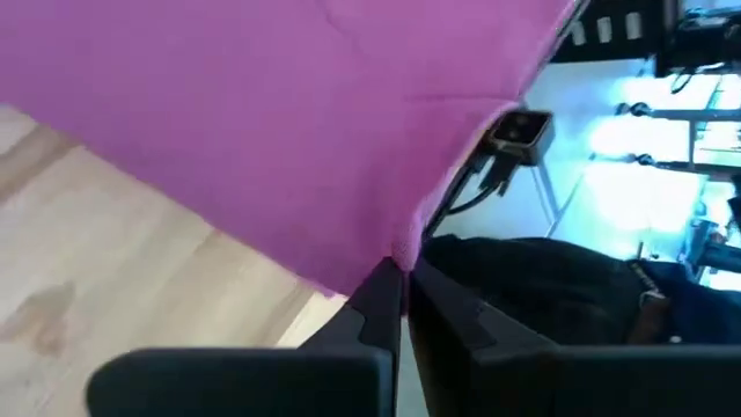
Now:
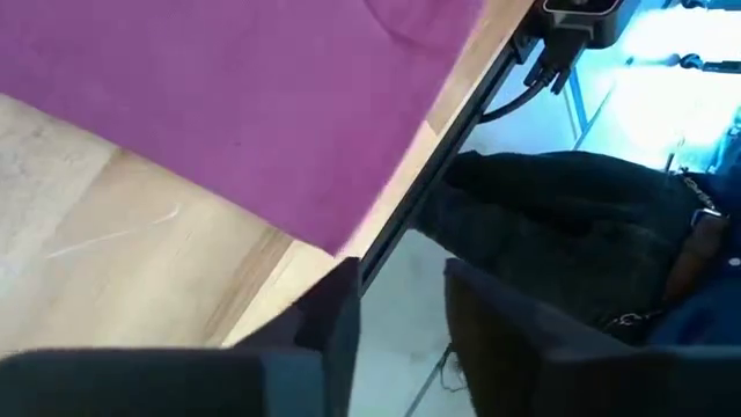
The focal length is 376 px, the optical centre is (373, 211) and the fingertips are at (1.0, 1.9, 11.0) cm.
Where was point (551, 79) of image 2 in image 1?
[498, 185]
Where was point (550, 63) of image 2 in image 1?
[497, 173]
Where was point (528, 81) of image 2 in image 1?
[482, 186]
